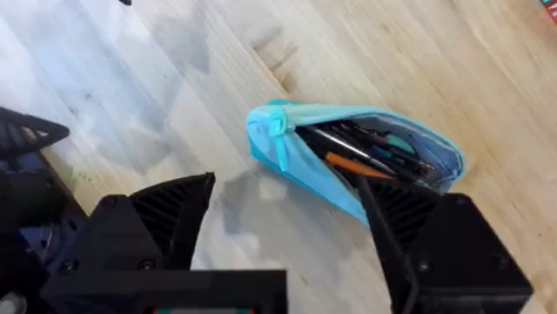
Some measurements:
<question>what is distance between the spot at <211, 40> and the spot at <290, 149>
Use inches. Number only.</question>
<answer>7.6</answer>
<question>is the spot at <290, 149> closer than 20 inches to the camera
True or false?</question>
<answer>True</answer>
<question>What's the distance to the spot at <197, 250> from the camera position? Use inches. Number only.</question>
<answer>15.4</answer>
